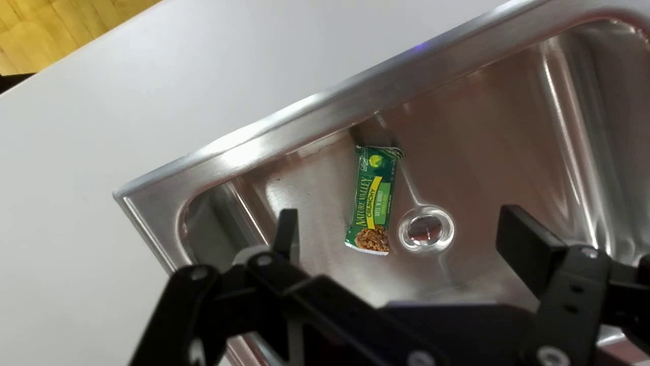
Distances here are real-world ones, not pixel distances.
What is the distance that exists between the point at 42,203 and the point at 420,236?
15.73 inches

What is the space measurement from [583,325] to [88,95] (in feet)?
1.18

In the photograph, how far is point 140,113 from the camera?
1.025 feet

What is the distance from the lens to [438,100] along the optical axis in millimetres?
398

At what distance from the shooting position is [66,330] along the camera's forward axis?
0.41 meters

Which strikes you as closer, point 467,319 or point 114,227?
point 467,319

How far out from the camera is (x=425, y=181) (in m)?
0.43

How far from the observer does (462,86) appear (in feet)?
1.28

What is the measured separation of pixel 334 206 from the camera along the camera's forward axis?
0.45m

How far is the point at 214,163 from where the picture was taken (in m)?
0.32

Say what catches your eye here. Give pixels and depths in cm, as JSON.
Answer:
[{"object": "snack bar", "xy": [375, 201], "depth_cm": 42.0}, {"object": "steel sink", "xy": [325, 116], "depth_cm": 29.9}]

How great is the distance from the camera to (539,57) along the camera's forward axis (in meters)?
0.36

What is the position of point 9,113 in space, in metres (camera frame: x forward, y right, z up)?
(0.322, -0.277, 0.057)

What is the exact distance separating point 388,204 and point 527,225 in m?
0.29

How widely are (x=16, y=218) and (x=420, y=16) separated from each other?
1.346 ft

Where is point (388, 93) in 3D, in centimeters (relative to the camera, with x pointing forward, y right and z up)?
(29.0, 4.7, 6.6)

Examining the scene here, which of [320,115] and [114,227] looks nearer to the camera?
[320,115]

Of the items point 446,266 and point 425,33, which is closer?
point 425,33
